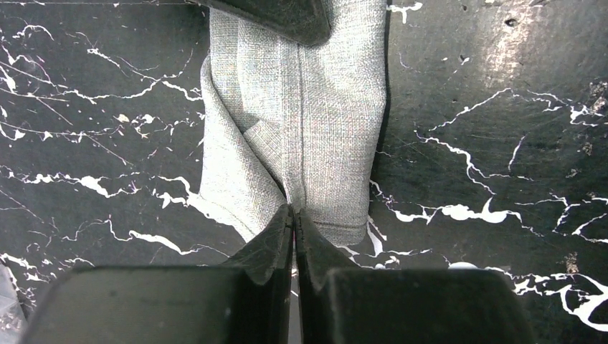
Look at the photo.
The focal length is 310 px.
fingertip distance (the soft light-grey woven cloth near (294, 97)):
5.6 centimetres
